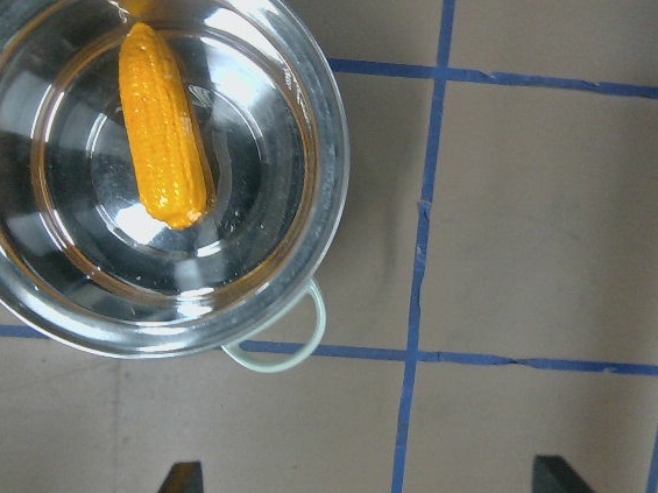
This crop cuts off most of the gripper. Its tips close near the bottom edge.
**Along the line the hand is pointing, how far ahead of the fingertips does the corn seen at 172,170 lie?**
20.1 cm forward.

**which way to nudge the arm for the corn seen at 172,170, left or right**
Easy: left.

